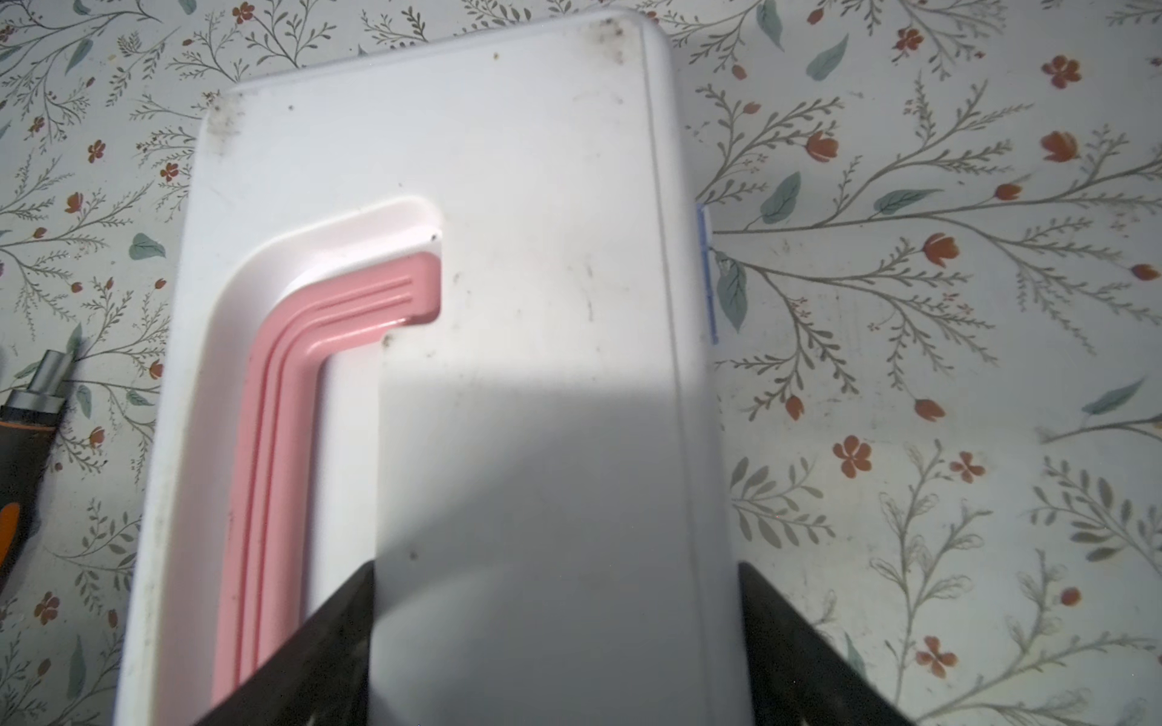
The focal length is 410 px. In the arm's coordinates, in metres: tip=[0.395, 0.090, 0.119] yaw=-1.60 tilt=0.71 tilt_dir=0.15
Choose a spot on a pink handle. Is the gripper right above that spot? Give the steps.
Pink handle: at (277, 408)
Where the gripper would land: (555, 586)
Offset right in the picture ≈ -0.068 m
Offset up in the picture ≈ 0.038 m
Picture right, in the arm's axes = (cos(yaw), sin(yaw)) = (cos(-1.60), sin(-1.60)) = (-0.029, -1.000)
Picture up, in the arm's axes = (-sin(yaw), cos(yaw)) = (1.000, -0.029)
Move = offset right · picture right + offset up · picture up = -0.068 · (-0.029, -1.000) + 0.038 · (1.000, -0.029) = (0.040, 0.067) m
New position = tip + move = (0.395, 0.090) + (0.040, 0.067) = (0.435, 0.157) m
Distance to move = √(0.040² + 0.067²) = 0.078 m
Lined up (within 0.02 m)? 0.078 ≥ 0.02, so no
